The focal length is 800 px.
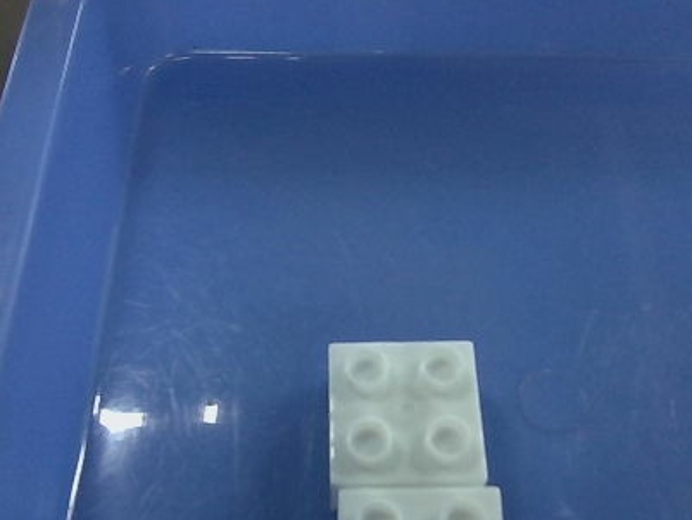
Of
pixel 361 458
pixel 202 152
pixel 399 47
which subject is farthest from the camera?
pixel 399 47

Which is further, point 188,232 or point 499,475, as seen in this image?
point 188,232

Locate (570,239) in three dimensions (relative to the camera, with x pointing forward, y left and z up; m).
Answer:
(0.216, -0.060, 0.006)

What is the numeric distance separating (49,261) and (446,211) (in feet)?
0.337

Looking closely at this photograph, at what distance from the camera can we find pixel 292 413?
0.617 feet

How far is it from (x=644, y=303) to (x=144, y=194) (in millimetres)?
137

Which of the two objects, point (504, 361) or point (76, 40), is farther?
point (76, 40)

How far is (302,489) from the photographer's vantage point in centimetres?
17.8

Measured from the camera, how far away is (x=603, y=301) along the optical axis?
0.206 m

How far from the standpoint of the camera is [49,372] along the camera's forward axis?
0.180 m

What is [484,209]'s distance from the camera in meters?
0.222

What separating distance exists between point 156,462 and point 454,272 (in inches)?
3.49

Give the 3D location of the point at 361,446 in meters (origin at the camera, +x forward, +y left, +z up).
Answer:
(0.162, -0.003, -0.038)

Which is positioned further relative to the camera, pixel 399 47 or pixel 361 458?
pixel 399 47

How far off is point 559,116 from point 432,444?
0.123 metres

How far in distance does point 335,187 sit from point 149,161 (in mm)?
53

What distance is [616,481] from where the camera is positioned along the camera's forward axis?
0.179 m

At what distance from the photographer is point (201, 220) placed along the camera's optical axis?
8.63 inches

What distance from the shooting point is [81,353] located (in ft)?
0.635

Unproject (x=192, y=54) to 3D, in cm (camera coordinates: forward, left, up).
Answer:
(25.2, 4.7, 6.3)

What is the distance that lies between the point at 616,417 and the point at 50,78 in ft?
0.533

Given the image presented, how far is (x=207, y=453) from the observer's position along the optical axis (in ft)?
0.599

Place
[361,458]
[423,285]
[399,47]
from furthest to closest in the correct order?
1. [399,47]
2. [423,285]
3. [361,458]
